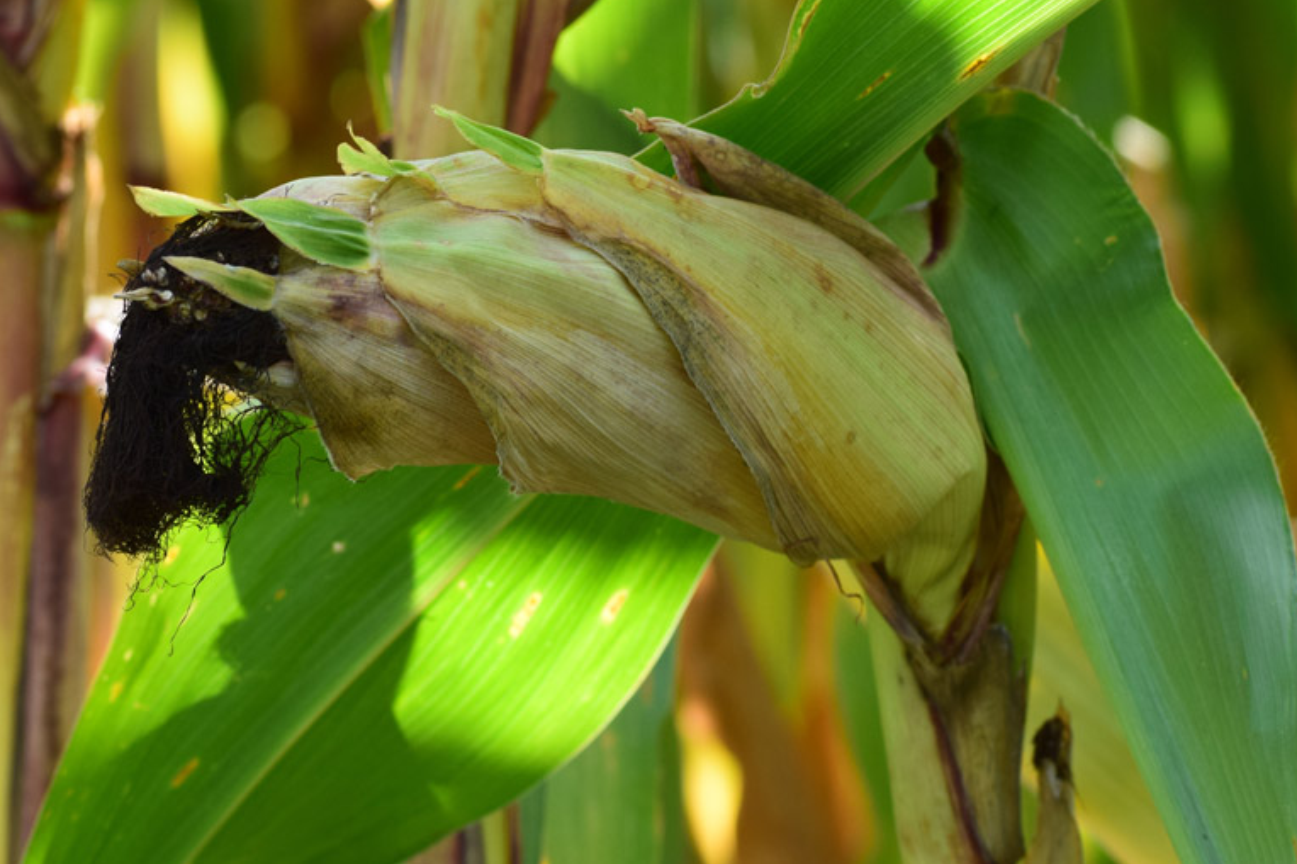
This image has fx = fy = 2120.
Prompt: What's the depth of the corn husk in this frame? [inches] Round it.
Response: 20

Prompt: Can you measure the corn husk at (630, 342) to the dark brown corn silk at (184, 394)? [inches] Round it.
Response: 4

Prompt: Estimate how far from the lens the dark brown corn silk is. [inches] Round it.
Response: 21

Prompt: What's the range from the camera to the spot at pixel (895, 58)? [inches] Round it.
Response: 21

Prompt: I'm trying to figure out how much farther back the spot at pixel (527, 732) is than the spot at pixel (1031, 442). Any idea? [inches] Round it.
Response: 5

